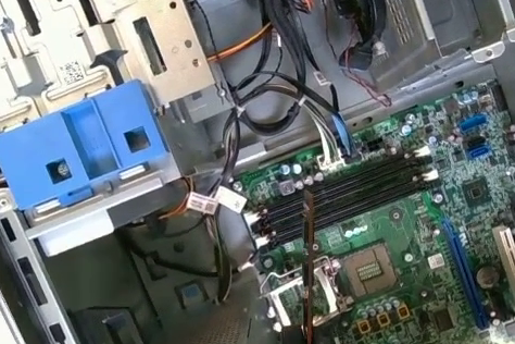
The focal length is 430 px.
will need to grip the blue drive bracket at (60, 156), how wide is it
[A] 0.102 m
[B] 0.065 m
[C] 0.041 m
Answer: C
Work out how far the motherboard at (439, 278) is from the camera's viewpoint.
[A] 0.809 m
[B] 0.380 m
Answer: B
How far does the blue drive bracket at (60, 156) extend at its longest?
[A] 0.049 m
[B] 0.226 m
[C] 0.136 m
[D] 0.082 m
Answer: D
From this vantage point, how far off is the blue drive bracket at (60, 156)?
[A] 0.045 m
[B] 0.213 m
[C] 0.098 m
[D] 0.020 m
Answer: B
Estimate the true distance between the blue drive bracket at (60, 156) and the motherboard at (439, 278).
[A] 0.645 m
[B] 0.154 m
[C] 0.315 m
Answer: C
